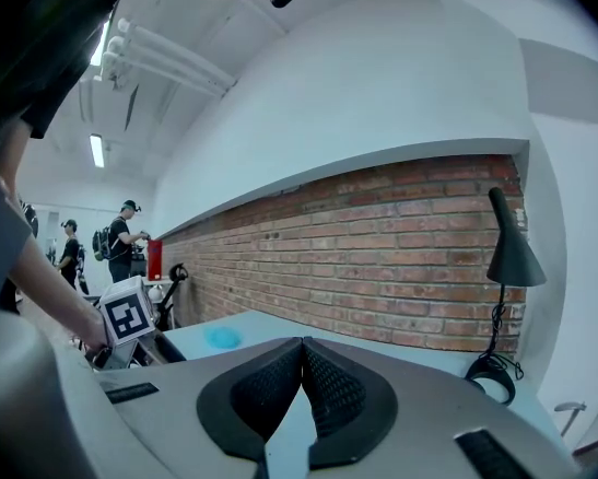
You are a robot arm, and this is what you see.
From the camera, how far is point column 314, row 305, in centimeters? 69
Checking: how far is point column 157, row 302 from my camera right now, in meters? 1.25
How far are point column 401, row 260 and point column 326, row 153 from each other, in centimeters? 47
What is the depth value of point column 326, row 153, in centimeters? 58
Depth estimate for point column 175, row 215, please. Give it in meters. 1.75
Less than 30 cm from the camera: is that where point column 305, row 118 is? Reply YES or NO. NO
